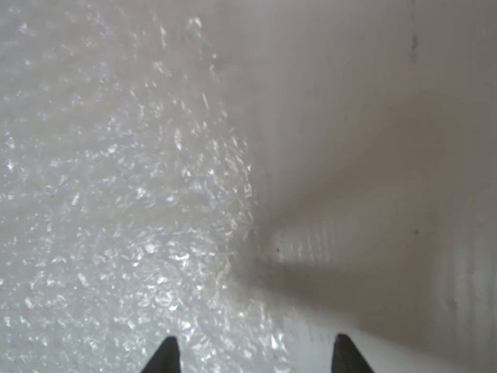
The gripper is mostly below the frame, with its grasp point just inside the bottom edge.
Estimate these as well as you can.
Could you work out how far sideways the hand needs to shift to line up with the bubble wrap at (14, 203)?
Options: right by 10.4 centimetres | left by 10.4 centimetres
left by 10.4 centimetres

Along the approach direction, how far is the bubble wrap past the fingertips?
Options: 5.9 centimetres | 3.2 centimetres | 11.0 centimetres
5.9 centimetres

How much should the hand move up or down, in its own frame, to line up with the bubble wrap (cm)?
up by 1.2 centimetres

